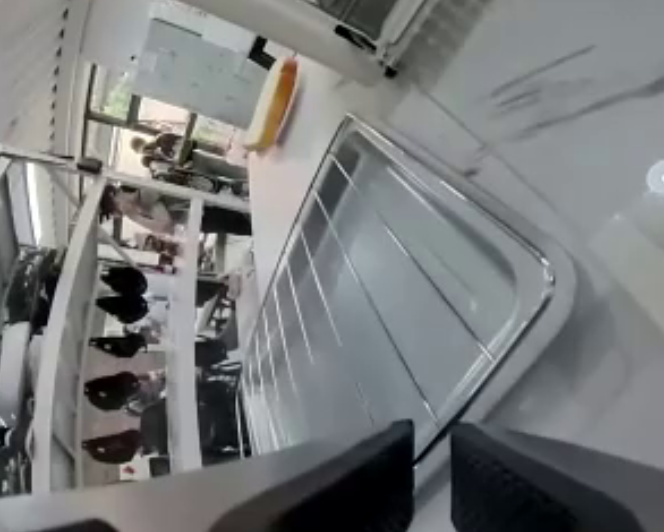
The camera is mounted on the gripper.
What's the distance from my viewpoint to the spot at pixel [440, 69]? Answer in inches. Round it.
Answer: Looks like 7 inches.
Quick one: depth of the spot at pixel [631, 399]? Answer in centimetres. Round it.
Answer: Depth: 8 centimetres.
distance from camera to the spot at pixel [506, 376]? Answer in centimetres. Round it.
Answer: It's 12 centimetres away.
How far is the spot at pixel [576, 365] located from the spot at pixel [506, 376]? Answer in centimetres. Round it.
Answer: That's roughly 3 centimetres.
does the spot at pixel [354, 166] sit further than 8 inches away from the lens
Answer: yes
